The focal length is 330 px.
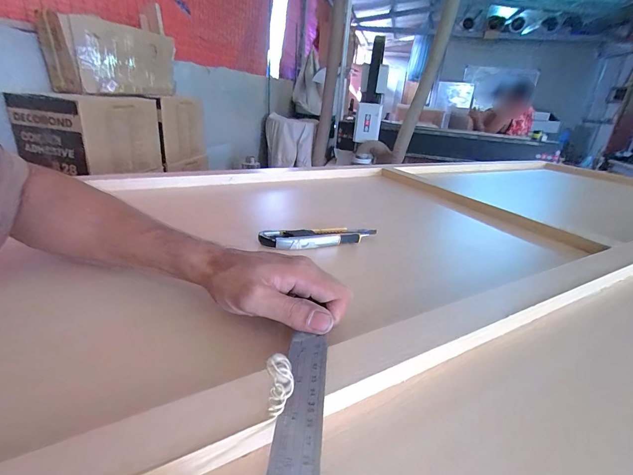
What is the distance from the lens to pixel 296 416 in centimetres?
19.4

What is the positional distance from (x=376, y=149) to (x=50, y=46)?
224.5 centimetres

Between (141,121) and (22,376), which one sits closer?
(22,376)

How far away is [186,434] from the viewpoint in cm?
18.2

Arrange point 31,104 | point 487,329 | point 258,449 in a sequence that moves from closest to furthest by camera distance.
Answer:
1. point 258,449
2. point 487,329
3. point 31,104

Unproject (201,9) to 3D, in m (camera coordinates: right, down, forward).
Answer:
(-0.684, -1.358, 1.978)

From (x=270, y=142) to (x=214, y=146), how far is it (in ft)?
2.22

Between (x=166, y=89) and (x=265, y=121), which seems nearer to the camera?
(x=166, y=89)

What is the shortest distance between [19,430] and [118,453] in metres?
0.06

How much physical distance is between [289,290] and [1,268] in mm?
310

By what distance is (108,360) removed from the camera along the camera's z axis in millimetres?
238

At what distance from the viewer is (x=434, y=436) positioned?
21.4 centimetres

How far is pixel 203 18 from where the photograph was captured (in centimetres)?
200.4

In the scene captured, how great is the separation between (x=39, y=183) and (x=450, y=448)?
412mm

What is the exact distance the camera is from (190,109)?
4.552ft

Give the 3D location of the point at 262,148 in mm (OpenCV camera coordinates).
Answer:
(-459, -754, 2826)

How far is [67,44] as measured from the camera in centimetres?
103.3

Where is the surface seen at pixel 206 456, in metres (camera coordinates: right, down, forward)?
(-0.058, 0.117, 0.177)

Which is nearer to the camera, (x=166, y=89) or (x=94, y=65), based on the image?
(x=94, y=65)

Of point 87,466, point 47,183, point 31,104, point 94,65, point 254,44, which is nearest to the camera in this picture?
point 87,466

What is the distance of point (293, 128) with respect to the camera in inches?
108.25

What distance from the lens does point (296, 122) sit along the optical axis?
9.140 ft

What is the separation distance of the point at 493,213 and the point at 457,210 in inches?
2.51
